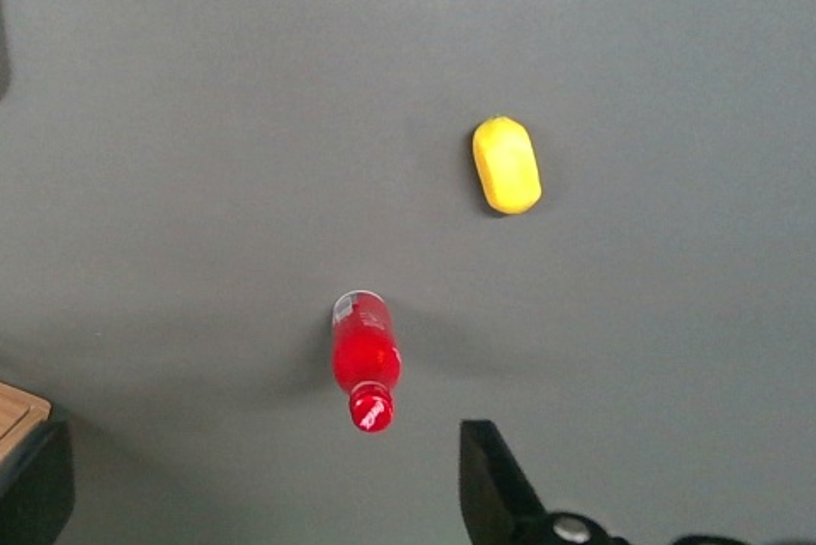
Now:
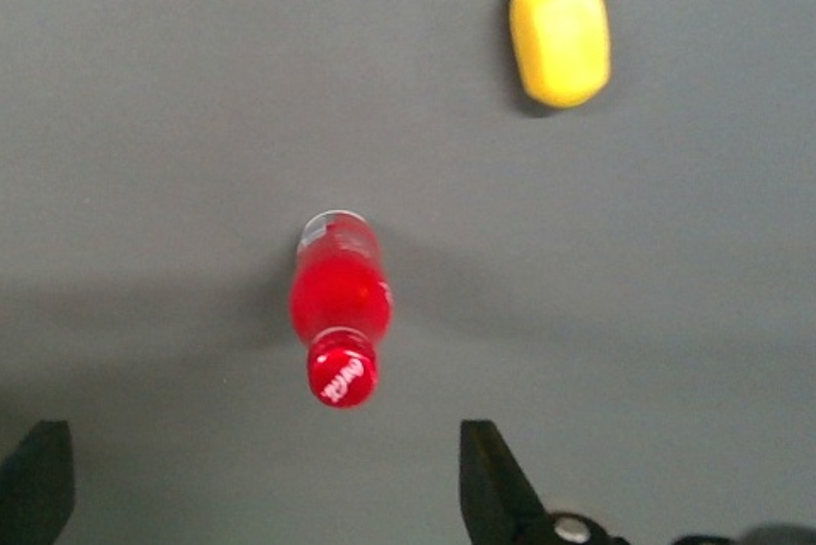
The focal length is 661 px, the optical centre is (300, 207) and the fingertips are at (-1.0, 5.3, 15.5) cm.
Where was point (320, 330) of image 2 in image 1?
[355, 384]
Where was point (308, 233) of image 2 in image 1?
[339, 309]
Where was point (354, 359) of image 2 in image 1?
[378, 402]
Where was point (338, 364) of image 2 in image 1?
[369, 405]
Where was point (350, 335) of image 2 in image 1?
[374, 387]
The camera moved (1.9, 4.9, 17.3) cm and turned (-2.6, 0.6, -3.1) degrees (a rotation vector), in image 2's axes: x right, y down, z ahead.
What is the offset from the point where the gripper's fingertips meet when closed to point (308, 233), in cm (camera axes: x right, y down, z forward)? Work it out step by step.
Match in image 1: (339, 309)
Lens distortion: small
With the camera's turn undone = (339, 309) rotated by (2.6, -0.6, 3.1) degrees = (327, 280)
Shift in y = 280 - 233 = 47 px
Pixels from centre = 280 - 207 = 73 px
Depth = (focal length × move down - pixels from centre × move ahead) / shift = (661 × 4.9 - 73 × 17.3) / 47 = (3238.9 - 1262.9) / 47 = 1976 / 47 = 42.0 cm
Right of the camera = (x - centre x) × depth / focal length = (308 - 300) × 42.0 / 661 = 0.5 cm
Down from the camera = (y - centre y) × depth / focal length = (233 - 207) × 42.0 / 661 = 1.7 cm
Offset = (right, down, depth) - fingertips = (0.5, 1.7, 42.0) - (-1.0, 5.3, 15.5) = (1.5, -3.6, 26.5) cm
Would closing now pinch that exact spot? no
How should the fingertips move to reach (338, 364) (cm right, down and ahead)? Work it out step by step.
Match in image 1: (369, 405)
Lens distortion: small, but the parallax is too slight for a reliable depth
Depth ≈ 25.3 cm
Right of the camera = (x - centre x) × depth / focal length = (338 - 300) × 25.3 / 661 = 1.5 cm
Down from the camera = (y - centre y) × depth / focal length = (364 - 207) × 25.3 / 661 = 6.0 cm
Offset = (right, down, depth) - fingertips = (1.5, 6.0, 25.3) - (-1.0, 5.3, 15.5) = (2.5, 0.7, 9.8) cm
Would closing now pinch that exact spot? no
